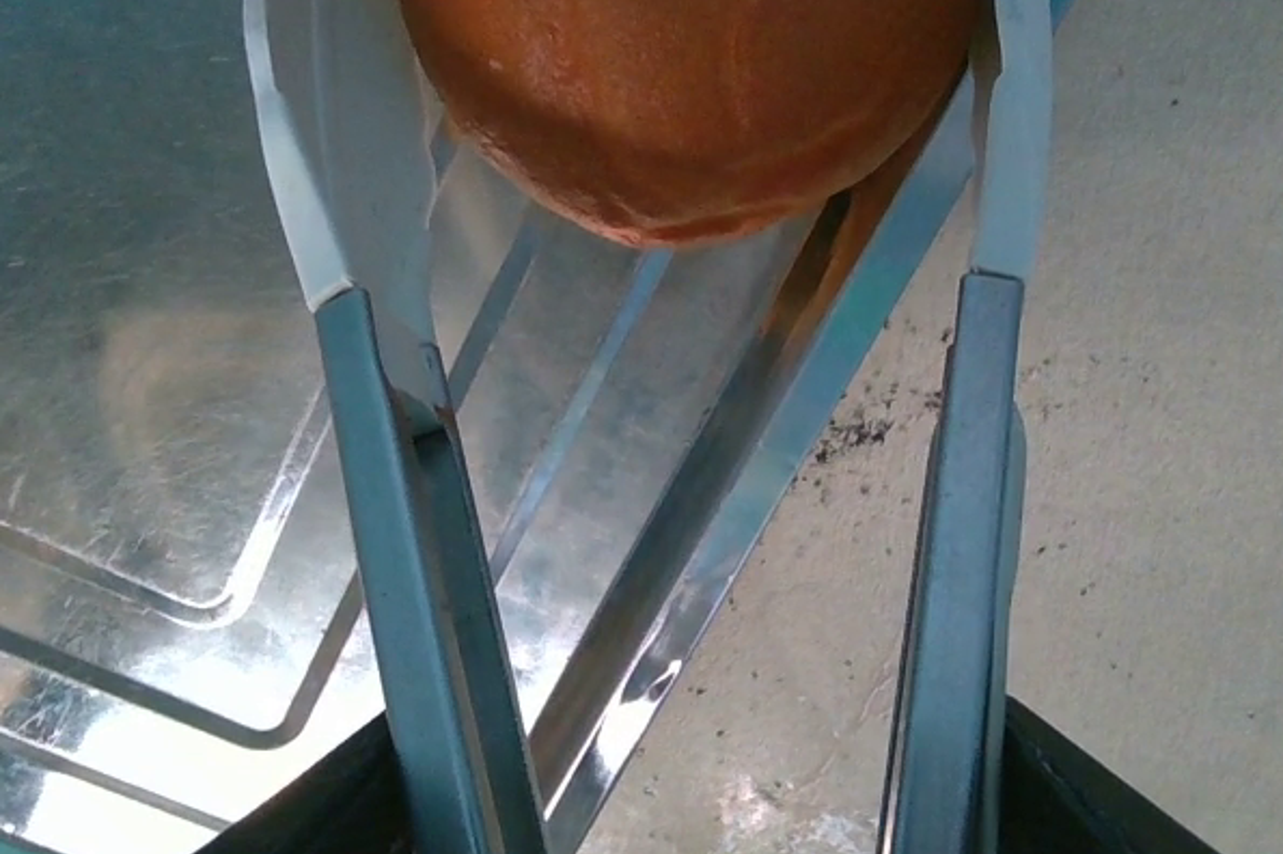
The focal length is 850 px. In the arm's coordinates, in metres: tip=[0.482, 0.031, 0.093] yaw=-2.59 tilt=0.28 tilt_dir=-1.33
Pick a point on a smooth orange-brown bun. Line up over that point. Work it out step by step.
Smooth orange-brown bun: pixel (691, 67)
Spot straight below the gripper: (669, 524)
Gap right in the picture: about 0.002 m
Gap up in the picture: about 0.078 m
Picture right, in the arm's axes = (cos(yaw), sin(yaw)) = (cos(-2.59), sin(-2.59)) = (-0.852, -0.524)
Picture up, in the arm's axes = (-sin(yaw), cos(yaw)) = (0.524, -0.852)
Move = gap right * picture right + gap up * picture up = 0.002 * (-0.852, -0.524) + 0.078 * (0.524, -0.852) = (0.039, -0.068) m
Target = tip + move = (0.482, 0.031) + (0.039, -0.068) = (0.521, -0.037) m
Length of the move = sqrt(0.039^2 + (-0.068)^2) = 0.078 m
Lined up before the move (within 0.02 m)? 0.078 >= 0.02, so no
